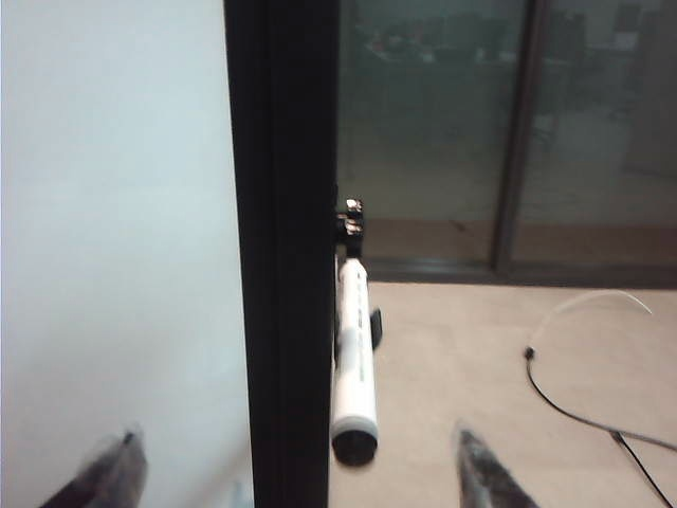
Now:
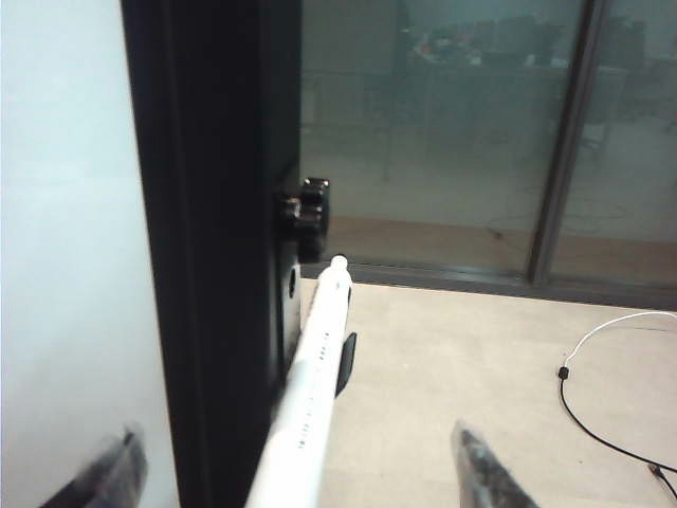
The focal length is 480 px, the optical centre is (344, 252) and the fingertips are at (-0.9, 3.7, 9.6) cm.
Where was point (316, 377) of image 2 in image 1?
[361, 339]
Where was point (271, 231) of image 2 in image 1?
[334, 238]
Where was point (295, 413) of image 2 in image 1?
[353, 361]
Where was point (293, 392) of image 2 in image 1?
[349, 348]
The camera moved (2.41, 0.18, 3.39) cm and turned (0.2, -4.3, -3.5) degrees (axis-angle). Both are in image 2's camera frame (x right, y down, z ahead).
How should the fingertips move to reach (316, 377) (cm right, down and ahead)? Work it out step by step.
Match in image 1: (361, 339)
Lens distortion: small
Without the rotation = (361, 339) rotated by (-0.2, 4.3, 3.5) degrees = (392, 343)
Parallax in x = 392 - 316 = 76 px
Pixels from centre = 392 - 344 = 48 px
Depth = (focal length · move right - pixels from centre · move ahead) / parallax = (480 · 2.41 - 48 · 3.39) / 76 = (1156.8 - 162.72) / 76 = 994.08 / 76 = 13.1 cm
Right of the camera = (x - centre x) · depth / focal length = (316 - 344) · 13.1 / 480 = -0.8 cm
Down from the camera = (y - centre y) · depth / focal length = (377 - 252) · 13.1 / 480 = 3.4 cm
Offset = (right, down, depth) - fingertips = (-0.8, 3.4, 13.1) - (-0.9, 3.7, 9.6) = (0.1, -0.3, 3.5) cm
Is that point where the fingertips would close? no
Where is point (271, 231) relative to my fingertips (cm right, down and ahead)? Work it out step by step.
Match in image 1: (334, 238)
Lens distortion: small
Without the rotation = (334, 238) rotated by (-0.2, 4.3, 3.5) degrees = (371, 240)
Parallax in x = 371 - 271 = 100 px
Pixels from centre = 371 - 344 = 27 px
Depth = (focal length · move right - pixels from centre · move ahead) / parallax = (480 · 2.41 - 27 · 3.39) / 100 = (1156.8 - 91.53) / 100 = 1065.27 / 100 = 10.7 cm
Right of the camera = (x - centre x) · depth / focal length = (271 - 344) · 10.7 / 480 = -1.6 cm
Down from the camera = (y - centre y) · depth / focal length = (231 - 252) · 10.7 / 480 = -0.5 cm
Offset = (right, down, depth) - fingertips = (-1.6, -0.5, 10.7) - (-0.9, 3.7, 9.6) = (-0.7, -4.2, 1.1) cm
Is that point where the fingertips would close? no
